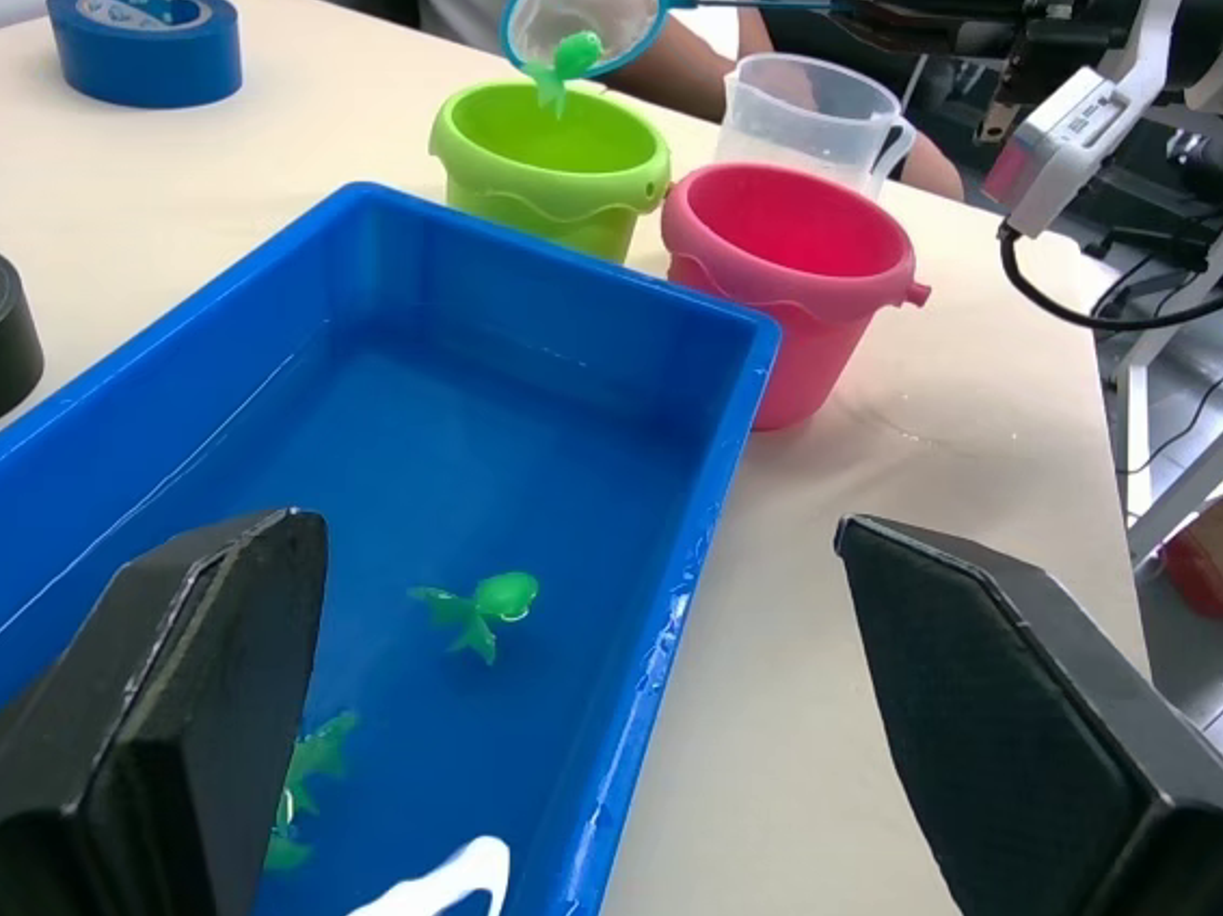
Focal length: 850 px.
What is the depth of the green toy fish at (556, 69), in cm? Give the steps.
Physical size ≈ 3.5 cm
Endpoints: (538, 96), (582, 34)
Size in pixels = sqrt((582 - 538)^2 + (96 - 34)^2) = 76 px
Distance from the camera = focal length * physical size / size in pixels = 850 * 3.5 / 76 = 39.1 cm
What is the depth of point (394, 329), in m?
0.379
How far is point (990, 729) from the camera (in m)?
0.068
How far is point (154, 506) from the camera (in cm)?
28.2
